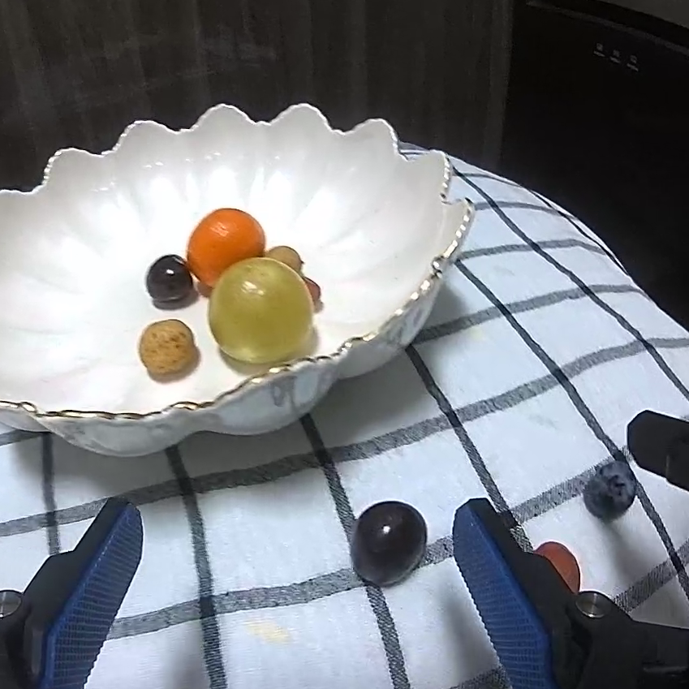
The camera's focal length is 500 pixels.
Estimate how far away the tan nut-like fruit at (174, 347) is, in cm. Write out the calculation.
Actual size ≈ 2.7 cm
Edge pixels: (140, 360), (195, 341)
Size in pixels = sqrt((195 - 140)^2 + (360 - 341)^2) = 58 px
Depth = focal length * actual size / size in pixels = 500 * 2.7 / 58 = 23.3 cm
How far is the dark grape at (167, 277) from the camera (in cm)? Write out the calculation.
Actual size ≈ 3.0 cm
Edge pixels: (158, 258), (181, 307)
Size in pixels = sqrt((181 - 158)^2 + (307 - 258)^2) = 54 px
Depth = focal length * actual size / size in pixels = 500 * 3.0 / 54 = 27.8 cm
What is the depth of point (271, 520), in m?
0.183
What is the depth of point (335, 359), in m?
0.156
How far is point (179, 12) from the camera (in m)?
0.465
